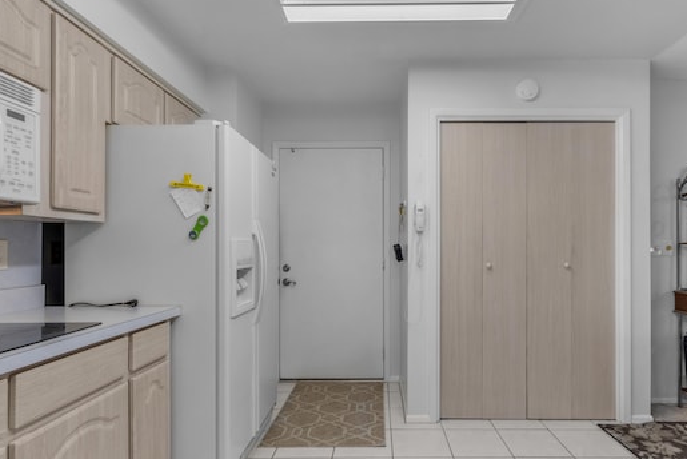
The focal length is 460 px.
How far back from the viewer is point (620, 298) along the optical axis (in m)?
2.90

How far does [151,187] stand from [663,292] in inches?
136

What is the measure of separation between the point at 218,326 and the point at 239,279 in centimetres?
34

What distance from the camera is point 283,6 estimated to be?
247 cm

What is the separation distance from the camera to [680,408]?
3084 millimetres

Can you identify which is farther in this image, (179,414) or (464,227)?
(464,227)

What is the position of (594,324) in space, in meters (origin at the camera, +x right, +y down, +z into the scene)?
(1.67, 0.63, 2.93)

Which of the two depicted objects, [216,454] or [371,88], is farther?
[371,88]

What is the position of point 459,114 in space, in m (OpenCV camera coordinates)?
(0.77, -0.76, 3.02)

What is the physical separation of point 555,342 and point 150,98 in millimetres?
2858

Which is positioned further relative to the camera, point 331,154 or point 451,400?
point 331,154

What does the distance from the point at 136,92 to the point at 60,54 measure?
0.55m

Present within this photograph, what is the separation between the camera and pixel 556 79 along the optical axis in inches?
118

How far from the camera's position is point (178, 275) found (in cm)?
213

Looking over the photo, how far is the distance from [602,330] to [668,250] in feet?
2.98

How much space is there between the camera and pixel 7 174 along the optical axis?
1599 mm

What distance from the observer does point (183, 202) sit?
2134mm

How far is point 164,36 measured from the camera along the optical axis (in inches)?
105

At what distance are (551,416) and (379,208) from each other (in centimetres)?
210

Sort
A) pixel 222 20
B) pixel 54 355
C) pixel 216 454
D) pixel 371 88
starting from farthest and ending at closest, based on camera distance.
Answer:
pixel 371 88
pixel 222 20
pixel 216 454
pixel 54 355

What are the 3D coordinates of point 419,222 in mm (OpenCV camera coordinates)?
(503, -47, 2994)

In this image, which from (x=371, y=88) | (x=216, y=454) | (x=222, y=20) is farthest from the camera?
(x=371, y=88)

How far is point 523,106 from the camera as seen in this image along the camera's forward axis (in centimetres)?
300
